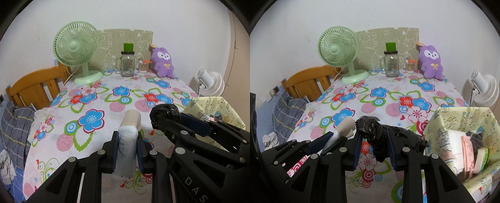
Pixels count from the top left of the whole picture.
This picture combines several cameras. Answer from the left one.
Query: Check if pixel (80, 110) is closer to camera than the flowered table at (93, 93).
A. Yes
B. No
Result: A. Yes
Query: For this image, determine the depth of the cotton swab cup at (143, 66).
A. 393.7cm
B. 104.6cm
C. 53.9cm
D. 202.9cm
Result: C. 53.9cm
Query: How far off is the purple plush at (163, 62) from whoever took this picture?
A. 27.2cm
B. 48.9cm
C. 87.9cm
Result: B. 48.9cm
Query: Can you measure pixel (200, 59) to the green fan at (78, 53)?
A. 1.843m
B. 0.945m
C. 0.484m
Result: B. 0.945m
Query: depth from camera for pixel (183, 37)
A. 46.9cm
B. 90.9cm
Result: A. 46.9cm
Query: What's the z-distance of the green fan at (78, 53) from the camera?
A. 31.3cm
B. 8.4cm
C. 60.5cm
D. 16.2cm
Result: A. 31.3cm
